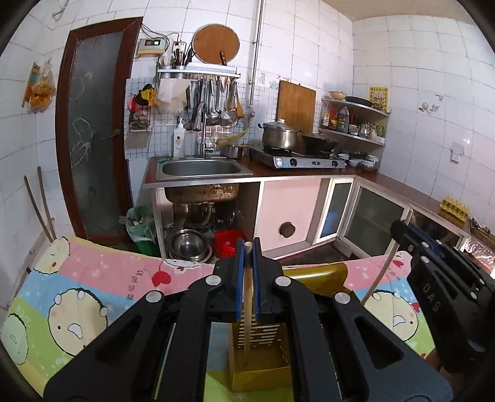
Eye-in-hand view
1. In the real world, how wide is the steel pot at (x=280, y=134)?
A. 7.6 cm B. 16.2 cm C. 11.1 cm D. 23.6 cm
D
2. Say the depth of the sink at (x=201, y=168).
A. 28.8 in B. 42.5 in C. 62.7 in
B
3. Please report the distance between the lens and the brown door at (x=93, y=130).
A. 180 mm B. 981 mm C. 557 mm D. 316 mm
B
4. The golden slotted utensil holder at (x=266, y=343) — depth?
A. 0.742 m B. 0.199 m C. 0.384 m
B
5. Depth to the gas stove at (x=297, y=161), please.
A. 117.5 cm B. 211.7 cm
A
